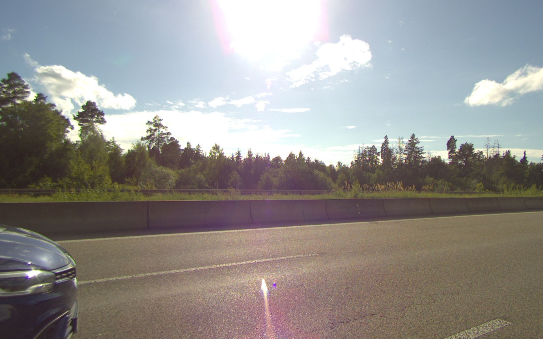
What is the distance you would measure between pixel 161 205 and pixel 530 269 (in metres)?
9.11

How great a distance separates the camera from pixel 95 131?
57647 millimetres

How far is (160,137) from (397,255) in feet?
246

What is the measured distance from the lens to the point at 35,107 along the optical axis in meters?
48.9

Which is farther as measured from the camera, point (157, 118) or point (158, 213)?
point (157, 118)

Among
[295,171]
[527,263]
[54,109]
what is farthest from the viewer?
[295,171]

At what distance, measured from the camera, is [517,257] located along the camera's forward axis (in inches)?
260

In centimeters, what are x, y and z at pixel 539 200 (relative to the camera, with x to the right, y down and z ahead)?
(1974, 218, 2378)

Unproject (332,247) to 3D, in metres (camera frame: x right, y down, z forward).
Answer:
(1.37, 1.70, 7.22)

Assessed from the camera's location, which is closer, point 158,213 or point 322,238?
point 322,238

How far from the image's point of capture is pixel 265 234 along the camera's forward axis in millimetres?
8510

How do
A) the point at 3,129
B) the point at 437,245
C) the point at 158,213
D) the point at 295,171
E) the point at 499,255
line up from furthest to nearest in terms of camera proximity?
the point at 295,171 → the point at 3,129 → the point at 158,213 → the point at 437,245 → the point at 499,255

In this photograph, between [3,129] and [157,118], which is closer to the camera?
[3,129]

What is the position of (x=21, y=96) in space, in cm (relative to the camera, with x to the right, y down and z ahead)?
(-4051, -1131, 5214)

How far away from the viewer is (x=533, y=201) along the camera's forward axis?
23.2 meters

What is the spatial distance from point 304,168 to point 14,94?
2232 inches

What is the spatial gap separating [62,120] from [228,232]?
59797 millimetres

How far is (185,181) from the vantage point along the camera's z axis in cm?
5841

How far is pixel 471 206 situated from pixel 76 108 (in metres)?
75.2

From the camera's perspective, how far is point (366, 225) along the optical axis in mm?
11041

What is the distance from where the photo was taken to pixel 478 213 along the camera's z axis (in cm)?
1618

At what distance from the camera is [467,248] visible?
735cm

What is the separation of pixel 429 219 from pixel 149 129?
2858 inches
